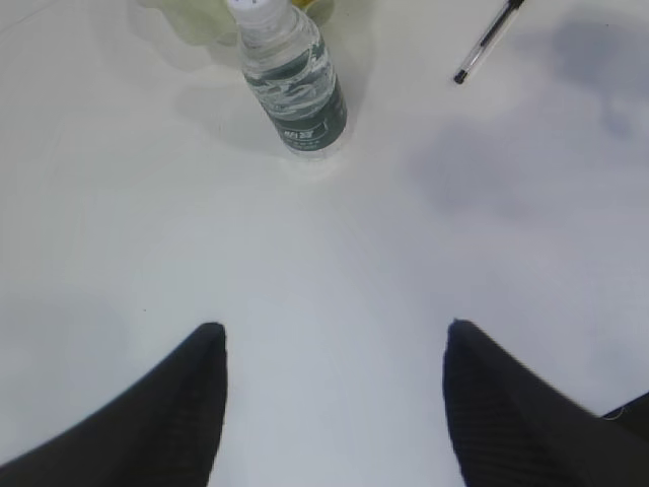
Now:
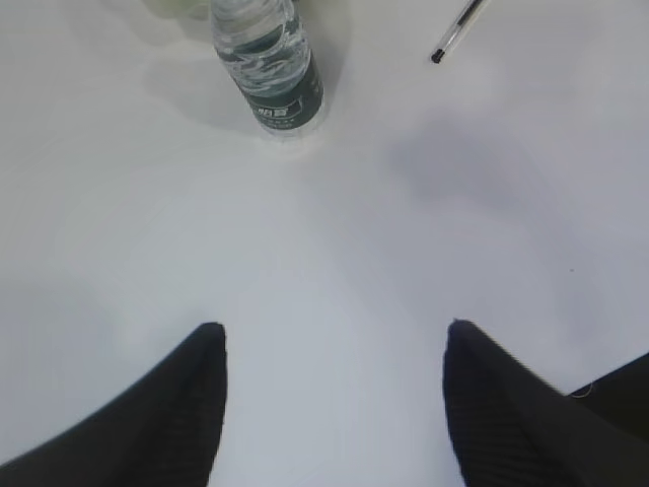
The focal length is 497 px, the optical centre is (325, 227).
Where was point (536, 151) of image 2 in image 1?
[562, 170]
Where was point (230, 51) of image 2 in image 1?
[258, 76]
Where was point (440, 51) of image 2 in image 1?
[463, 72]
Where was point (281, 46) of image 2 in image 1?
[308, 71]
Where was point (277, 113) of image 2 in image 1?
[302, 135]
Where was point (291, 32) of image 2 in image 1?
[317, 58]
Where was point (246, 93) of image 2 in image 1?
[273, 117]
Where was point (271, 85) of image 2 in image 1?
[296, 109]
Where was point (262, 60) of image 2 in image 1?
[288, 85]
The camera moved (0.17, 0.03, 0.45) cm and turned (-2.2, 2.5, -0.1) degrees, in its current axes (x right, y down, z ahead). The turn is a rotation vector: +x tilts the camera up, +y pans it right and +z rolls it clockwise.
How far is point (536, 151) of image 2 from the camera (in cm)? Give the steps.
In image 1: (562, 170)
Lens distortion: small
Corrected for the turn = (562, 170) rotated by (2.2, -2.5, 0.1) degrees = (537, 152)
Disparity in x = 537 - 536 = 1 px, too small to triangulate
Depth ≈ 38.9 cm
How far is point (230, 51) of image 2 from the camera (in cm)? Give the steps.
In image 1: (258, 76)
Lens distortion: small
Corrected for the turn = (258, 76) rotated by (2.2, -2.5, 0.1) degrees = (235, 54)
Disparity in x = 235 - 230 = 5 px, too small to triangulate
Depth ≈ 30.2 cm
